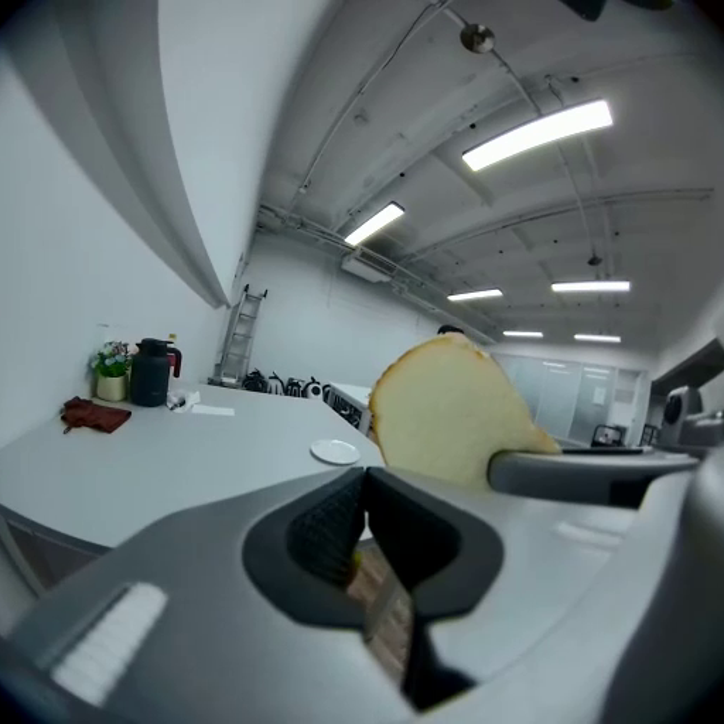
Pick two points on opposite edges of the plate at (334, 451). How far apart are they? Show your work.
Real span ≈ 15.1 cm
Edges: (309, 450), (359, 455)
Apparent span = sqrt((359 - 309)^2 + (455 - 450)^2) = 50 px
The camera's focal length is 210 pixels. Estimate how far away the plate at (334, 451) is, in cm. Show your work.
Depth = focal length * real span / apparent span = 210 * 15.1 / 50 = 63.4 cm
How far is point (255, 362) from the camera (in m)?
3.409
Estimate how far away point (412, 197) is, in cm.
243.2
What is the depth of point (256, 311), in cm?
331.1
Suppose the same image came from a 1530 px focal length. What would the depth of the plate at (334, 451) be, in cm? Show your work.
Depth = focal length * real span / apparent span = 1530 * 15.1 / 50 = 462.1 cm
